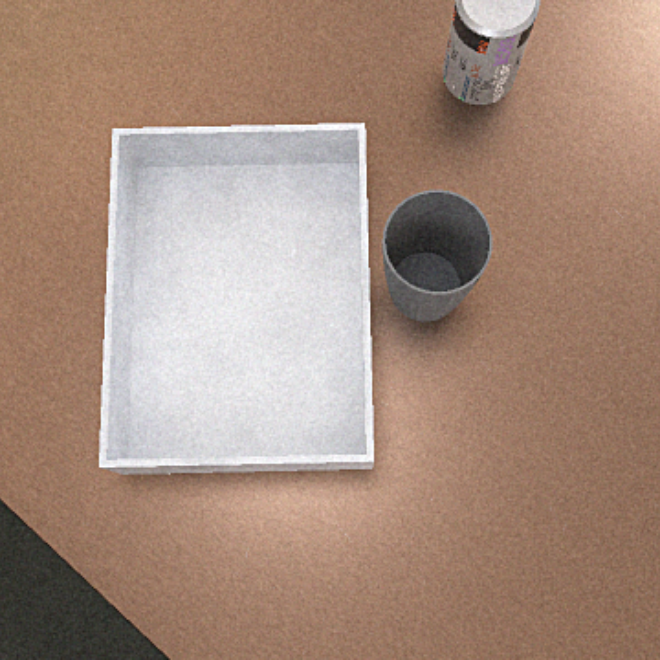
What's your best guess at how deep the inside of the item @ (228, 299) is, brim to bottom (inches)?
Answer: 2.7 inches
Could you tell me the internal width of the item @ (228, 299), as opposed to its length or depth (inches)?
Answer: 7.7 inches
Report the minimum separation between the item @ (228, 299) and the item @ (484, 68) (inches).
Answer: 4.0 inches
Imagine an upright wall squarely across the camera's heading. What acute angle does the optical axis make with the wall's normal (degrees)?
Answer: 77°
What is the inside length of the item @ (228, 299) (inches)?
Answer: 10.4 inches
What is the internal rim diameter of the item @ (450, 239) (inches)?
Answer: 3.0 inches
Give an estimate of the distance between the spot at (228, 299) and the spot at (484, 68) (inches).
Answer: 11.4 inches
